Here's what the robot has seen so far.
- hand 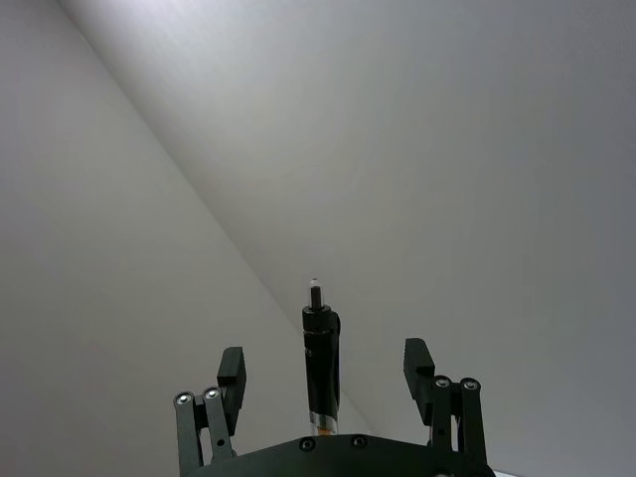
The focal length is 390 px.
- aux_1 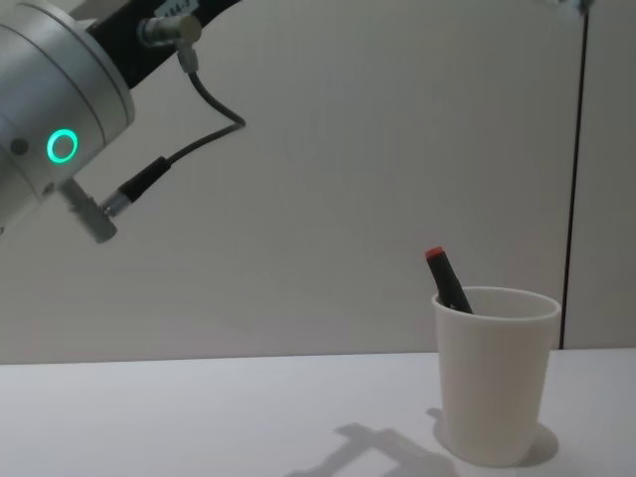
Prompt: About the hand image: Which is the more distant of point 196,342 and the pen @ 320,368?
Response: Point 196,342.

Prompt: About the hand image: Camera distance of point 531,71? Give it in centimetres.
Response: 31.5 centimeters.

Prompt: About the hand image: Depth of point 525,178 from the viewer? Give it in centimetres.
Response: 36.3 centimeters.

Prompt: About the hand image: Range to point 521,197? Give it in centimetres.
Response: 37.4 centimeters.

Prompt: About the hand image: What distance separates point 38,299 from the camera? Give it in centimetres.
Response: 72.6 centimeters.

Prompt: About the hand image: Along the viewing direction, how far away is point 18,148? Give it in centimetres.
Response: 78.0 centimeters.

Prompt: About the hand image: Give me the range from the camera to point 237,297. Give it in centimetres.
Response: 89.1 centimeters.

